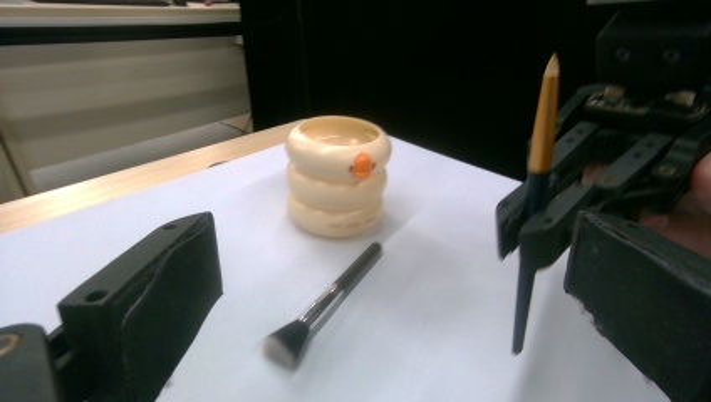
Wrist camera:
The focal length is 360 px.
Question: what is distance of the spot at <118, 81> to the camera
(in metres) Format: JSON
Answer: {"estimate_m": 1.319}

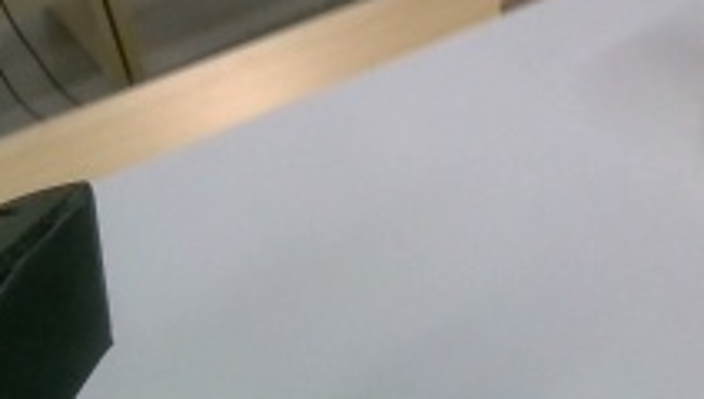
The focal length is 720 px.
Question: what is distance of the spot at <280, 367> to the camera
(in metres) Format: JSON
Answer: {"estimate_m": 0.285}

